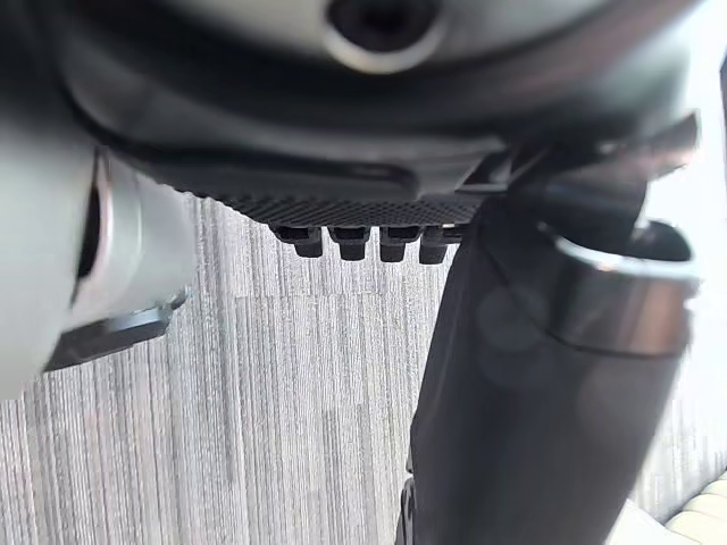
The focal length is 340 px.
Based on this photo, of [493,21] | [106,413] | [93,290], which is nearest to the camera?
[493,21]

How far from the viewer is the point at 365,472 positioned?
0.674 meters

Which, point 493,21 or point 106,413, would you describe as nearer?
point 493,21

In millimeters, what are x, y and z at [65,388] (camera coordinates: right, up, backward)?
(-429, -134, -460)

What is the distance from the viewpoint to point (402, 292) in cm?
72.2

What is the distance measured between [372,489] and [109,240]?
71.3 cm

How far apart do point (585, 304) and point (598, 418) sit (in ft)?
0.059

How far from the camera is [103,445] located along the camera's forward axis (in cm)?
47.8

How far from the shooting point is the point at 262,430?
0.584 m

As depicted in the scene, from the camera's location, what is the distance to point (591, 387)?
0.050 m

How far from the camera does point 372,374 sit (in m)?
0.685

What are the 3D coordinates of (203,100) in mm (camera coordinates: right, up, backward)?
(-23, 26, -45)

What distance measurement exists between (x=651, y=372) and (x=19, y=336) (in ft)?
0.434

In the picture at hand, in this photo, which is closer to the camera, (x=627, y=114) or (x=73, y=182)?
(x=627, y=114)

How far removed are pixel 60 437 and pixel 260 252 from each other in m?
0.376

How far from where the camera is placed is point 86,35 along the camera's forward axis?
0.043 meters

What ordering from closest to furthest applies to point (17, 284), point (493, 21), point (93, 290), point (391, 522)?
point (493, 21), point (17, 284), point (93, 290), point (391, 522)

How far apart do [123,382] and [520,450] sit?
23.58 inches

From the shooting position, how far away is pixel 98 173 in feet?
0.287

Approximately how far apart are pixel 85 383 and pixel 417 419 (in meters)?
0.583

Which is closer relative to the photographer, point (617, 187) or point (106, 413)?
point (617, 187)

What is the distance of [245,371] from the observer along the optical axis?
57.4 centimetres

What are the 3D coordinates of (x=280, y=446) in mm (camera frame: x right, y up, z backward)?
(-173, -275, -598)
